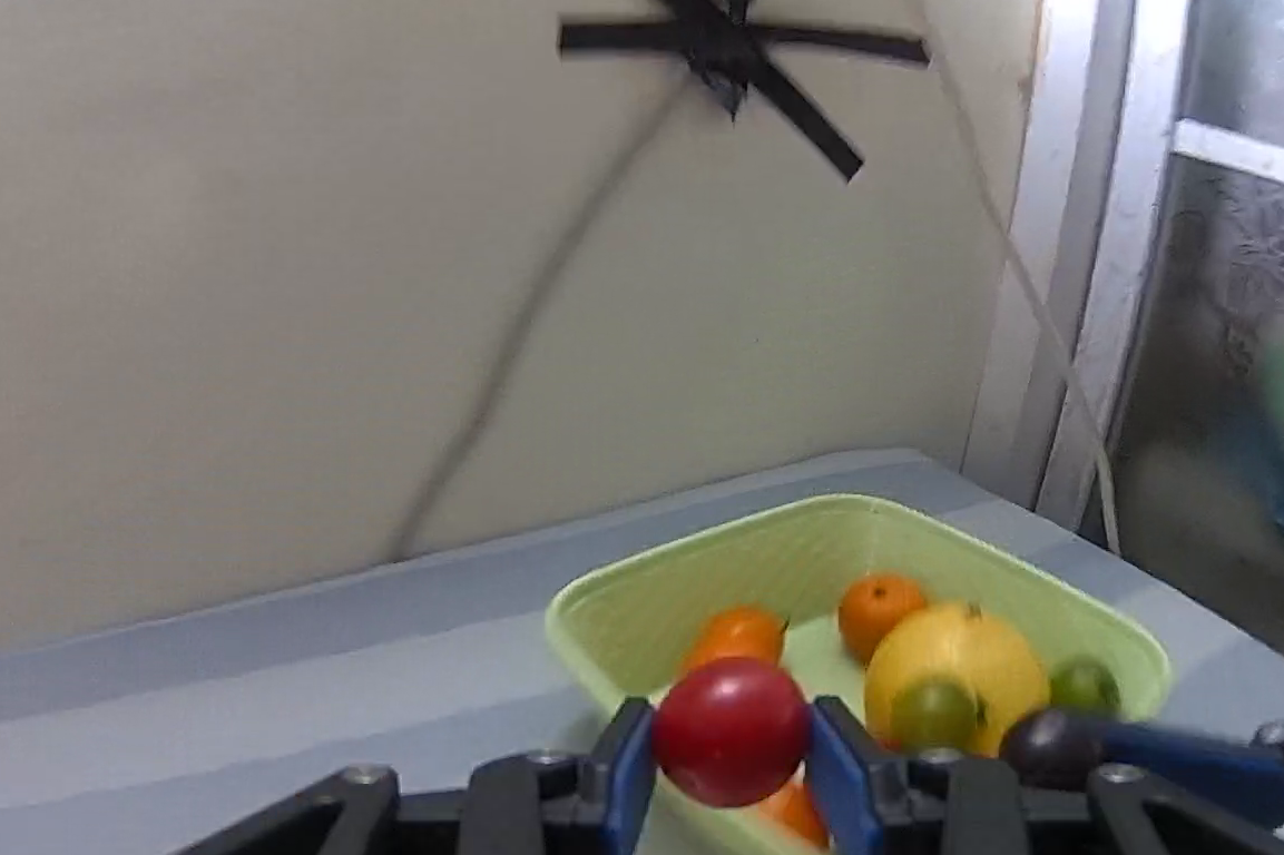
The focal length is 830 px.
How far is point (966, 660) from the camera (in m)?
0.249
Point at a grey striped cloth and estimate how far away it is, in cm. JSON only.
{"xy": [167, 707], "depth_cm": 27.1}
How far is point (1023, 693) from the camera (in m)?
0.247
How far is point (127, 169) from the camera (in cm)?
24.3
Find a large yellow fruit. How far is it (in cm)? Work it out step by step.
Location: (969, 662)
Opposite edges: (867, 667), (1048, 686)
Size in pixels = sqrt((1048 - 867)^2 + (686 - 667)^2) = 182 px
Actual size: about 6.0 cm
Distance from the camera = focal length * actual size / size in pixels = 830 * 6.0 / 182 = 27.4 cm
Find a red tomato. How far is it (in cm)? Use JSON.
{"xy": [732, 733], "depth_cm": 13.5}
